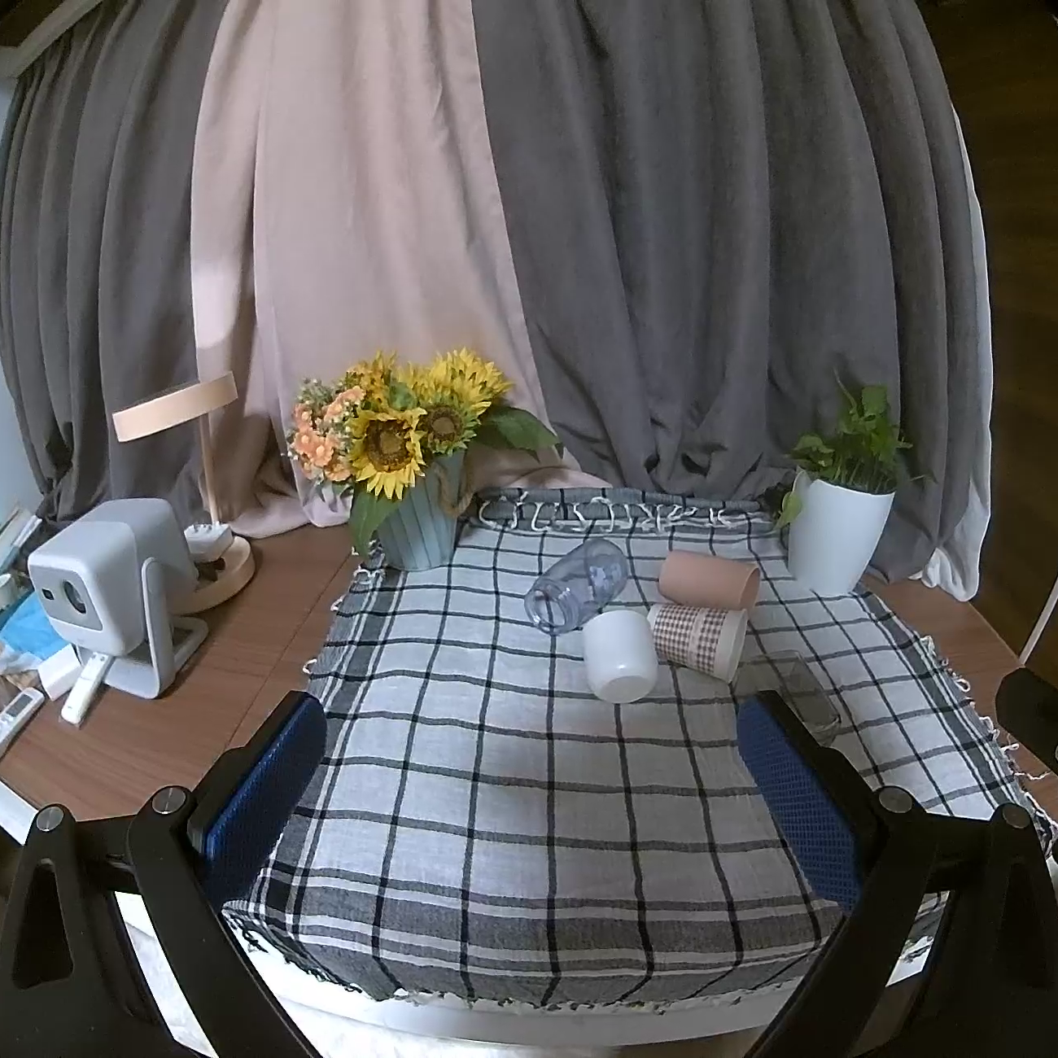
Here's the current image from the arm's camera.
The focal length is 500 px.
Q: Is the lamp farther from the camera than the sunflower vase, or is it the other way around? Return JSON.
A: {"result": "sunflower vase"}
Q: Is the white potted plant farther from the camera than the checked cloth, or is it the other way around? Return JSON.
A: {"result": "white potted plant"}
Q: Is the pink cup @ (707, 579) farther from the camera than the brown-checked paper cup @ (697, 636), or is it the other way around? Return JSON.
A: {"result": "pink cup"}
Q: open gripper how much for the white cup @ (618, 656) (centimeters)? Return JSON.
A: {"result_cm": 6.4}
